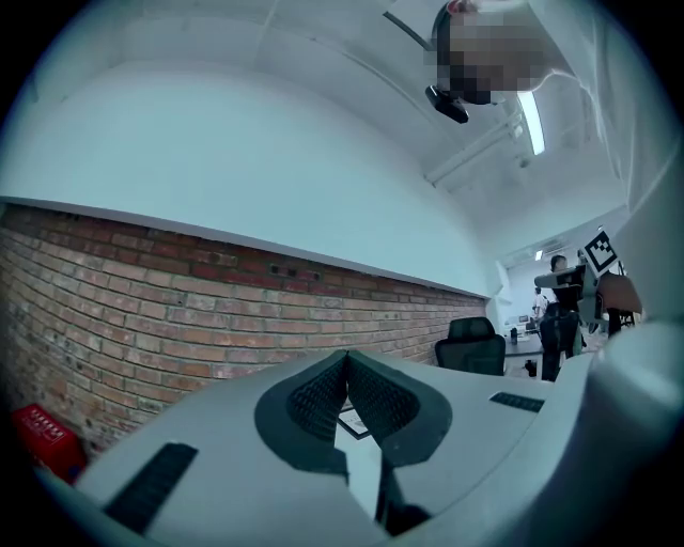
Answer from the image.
**how far away is the spot at pixel (251, 173) from the camera in this shot**
Approx. 0.546 m.

**What is the direct line distance between the spot at pixel (432, 186) and the spot at pixel (326, 314)?**
Approx. 2.001 m.

**Report the depth value at the spot at pixel (432, 186).**
Approx. 1.714 m.

**The spot at pixel (202, 292) or the spot at pixel (326, 314), which one's closer?**
The spot at pixel (202, 292).

**Estimate depth: the spot at pixel (416, 147).**
Approx. 1.611 m.

**How far off is the spot at pixel (233, 306) from whoever took this picture?**
Approx. 0.525 m.

**distance camera the spot at pixel (382, 307)**
Approx. 0.909 m.

**Taking depth into account, what's the distance between the spot at pixel (382, 307) and the spot at pixel (233, 306)?**
Approx. 0.743 m.

